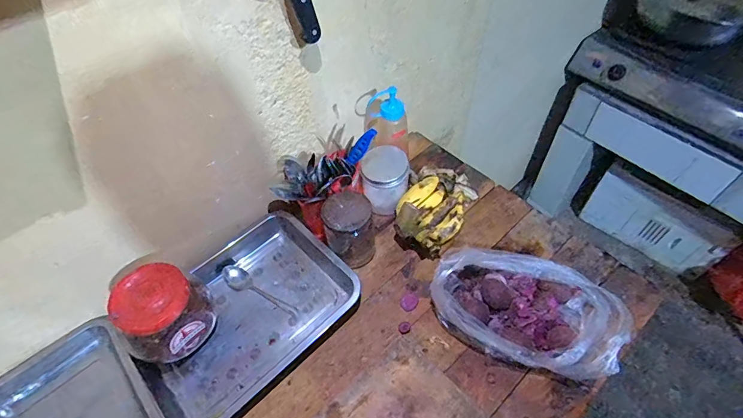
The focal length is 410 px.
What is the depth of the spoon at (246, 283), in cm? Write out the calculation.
Edges: (222, 270), (297, 313)
Actual size across the line of sight ≈ 14.9 cm
Size in the image = sqrt((297 - 222)^2 + (313 - 270)^2) = 86 px
Distance = focal length * actual size / size in the image = 410 * 14.9 / 86 = 71.0 cm
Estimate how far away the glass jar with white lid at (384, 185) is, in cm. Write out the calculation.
Edges: (384, 145), (384, 216)
Actual size across the line of sight ≈ 13.6 cm
Size in the image = 216 - 145 = 71 px
Distance = focal length * actual size / size in the image = 410 * 13.6 / 71 = 78.5 cm
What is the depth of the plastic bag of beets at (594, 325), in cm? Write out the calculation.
Edges: (432, 281), (631, 340)
Actual size across the line of sight ≈ 32.4 cm
Size in the image = sqrt((631 - 432)^2 + (340 - 281)^2) = 208 px
Distance = focal length * actual size / size in the image = 410 * 32.4 / 208 = 63.9 cm
